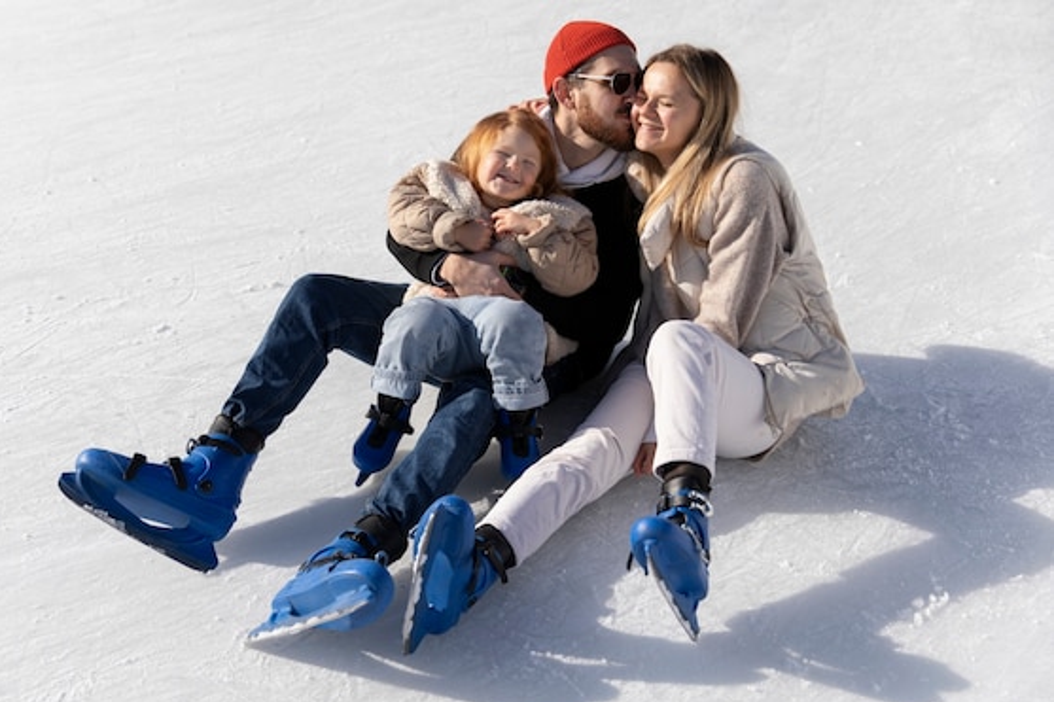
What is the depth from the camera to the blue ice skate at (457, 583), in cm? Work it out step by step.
Edges: (445, 496), (445, 633)
True size across the line of sight ≈ 23.9 cm
Size in pixels = 633 - 496 = 137 px
Focal length ≈ 1460 px
Depth = focal length * true size / size in pixels = 1460 * 23.9 / 137 = 254.7 cm
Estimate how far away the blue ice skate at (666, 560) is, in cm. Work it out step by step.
Edges: (703, 466), (689, 636)
True size across the line of sight ≈ 28.7 cm
Size in pixels = sqrt((703 - 689)^2 + (636 - 466)^2) = 171 px
Depth = focal length * true size / size in pixels = 1460 * 28.7 / 171 = 245.0 cm
